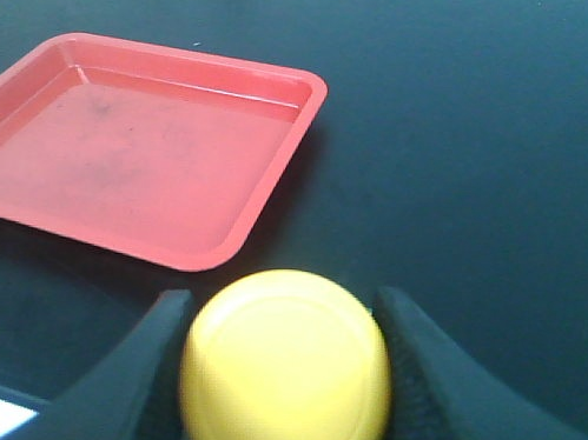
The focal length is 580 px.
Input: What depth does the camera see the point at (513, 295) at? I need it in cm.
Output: 42.2 cm
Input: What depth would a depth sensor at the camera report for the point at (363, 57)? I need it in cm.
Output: 64.9 cm
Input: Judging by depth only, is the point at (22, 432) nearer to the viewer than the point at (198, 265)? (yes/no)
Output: yes
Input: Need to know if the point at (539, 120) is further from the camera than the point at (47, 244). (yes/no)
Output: yes
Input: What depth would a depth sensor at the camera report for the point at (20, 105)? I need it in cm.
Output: 60.1 cm
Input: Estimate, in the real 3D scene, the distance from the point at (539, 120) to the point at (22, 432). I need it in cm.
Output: 56.3 cm
